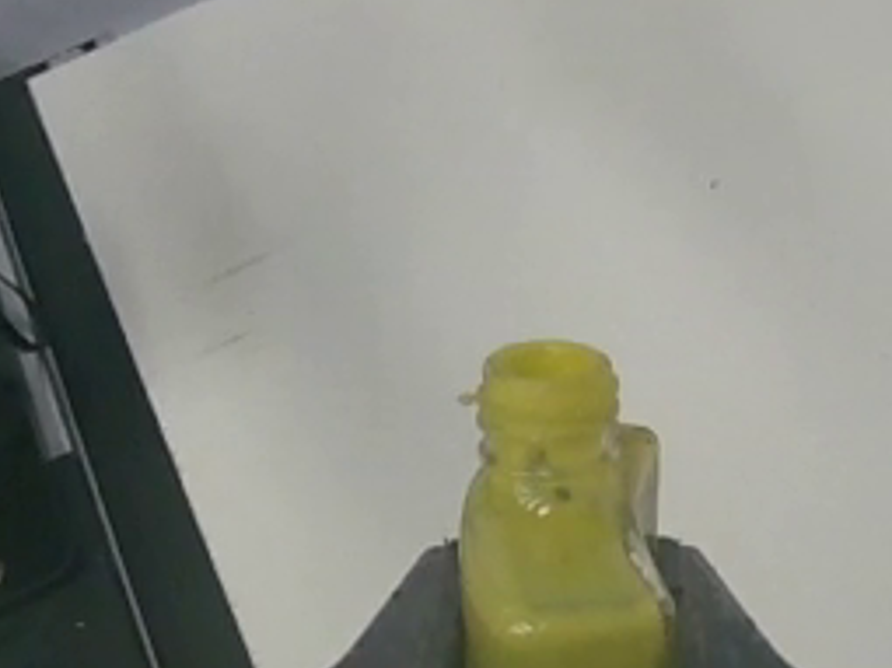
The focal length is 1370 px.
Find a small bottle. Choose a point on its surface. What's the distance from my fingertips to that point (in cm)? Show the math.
Where the fingertips would meet: pixel (564, 576), depth ≈ 14.9 cm
Small bottle: pixel (568, 617), depth ≈ 11.0 cm
Ahead = object depth - fingertip depth = 11.0 - 14.9 = -3.9 cm
Right of the fingertips ≈ 0.1 cm
Down from the fingertips ≈ -0.1 cm
Distance = √(ahead² + right² + down²) = √((-3.9)² + 0.1² + (-0.1)²) = 3.9 cm
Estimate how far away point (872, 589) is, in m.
0.50
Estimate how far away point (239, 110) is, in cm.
71.5
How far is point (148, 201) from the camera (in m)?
0.69
